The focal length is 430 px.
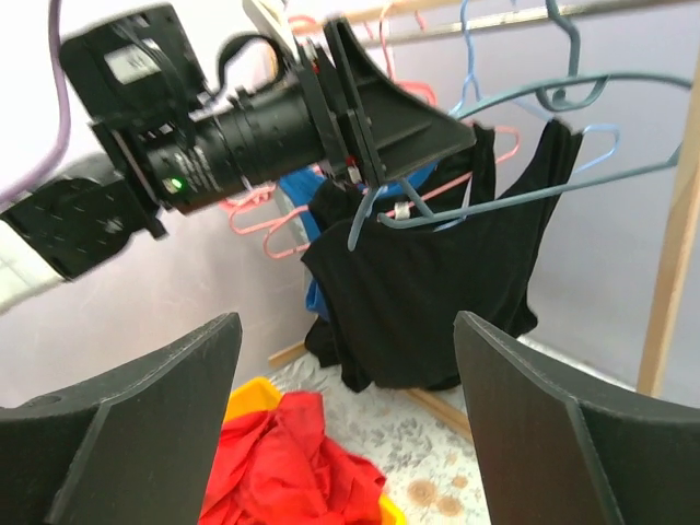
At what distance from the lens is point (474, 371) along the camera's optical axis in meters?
0.126

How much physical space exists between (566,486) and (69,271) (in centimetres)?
27.0

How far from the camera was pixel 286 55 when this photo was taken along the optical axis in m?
0.256

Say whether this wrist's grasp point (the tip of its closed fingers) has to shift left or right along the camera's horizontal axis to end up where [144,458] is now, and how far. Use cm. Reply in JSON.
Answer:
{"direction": "left", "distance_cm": 3.8}

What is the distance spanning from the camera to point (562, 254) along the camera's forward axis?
2.400ft

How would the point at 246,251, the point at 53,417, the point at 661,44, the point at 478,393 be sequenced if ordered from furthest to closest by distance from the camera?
the point at 246,251 > the point at 661,44 > the point at 478,393 > the point at 53,417

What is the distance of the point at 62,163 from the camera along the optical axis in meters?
0.597

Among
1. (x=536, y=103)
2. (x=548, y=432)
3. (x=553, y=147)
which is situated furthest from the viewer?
(x=536, y=103)

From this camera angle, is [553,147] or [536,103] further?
[536,103]

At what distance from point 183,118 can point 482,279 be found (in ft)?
1.280

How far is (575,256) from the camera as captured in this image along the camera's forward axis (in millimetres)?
712

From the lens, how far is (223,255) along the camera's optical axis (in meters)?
0.780

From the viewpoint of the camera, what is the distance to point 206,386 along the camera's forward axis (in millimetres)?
115

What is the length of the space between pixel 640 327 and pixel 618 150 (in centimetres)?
27.9

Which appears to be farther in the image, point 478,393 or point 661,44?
point 661,44

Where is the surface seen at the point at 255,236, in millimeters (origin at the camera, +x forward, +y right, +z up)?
(803, -177, 57)

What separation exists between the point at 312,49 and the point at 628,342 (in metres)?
0.693

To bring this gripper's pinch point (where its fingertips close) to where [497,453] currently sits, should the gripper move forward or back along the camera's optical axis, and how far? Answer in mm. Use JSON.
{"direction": "back", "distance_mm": 42}

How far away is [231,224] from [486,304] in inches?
18.02

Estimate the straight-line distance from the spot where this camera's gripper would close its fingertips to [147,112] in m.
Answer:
0.150

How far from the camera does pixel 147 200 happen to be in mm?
248

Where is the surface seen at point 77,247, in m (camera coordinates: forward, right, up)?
(0.243, -0.156, 0.011)

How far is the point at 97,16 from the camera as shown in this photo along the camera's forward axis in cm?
57.2

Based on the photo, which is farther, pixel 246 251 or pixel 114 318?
pixel 246 251

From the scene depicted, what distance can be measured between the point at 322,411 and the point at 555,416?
591 mm

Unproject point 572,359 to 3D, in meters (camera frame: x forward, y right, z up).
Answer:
(0.779, 0.406, -0.168)

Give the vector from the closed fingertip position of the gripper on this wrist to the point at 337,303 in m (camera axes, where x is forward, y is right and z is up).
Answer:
(0.331, -0.013, -0.021)
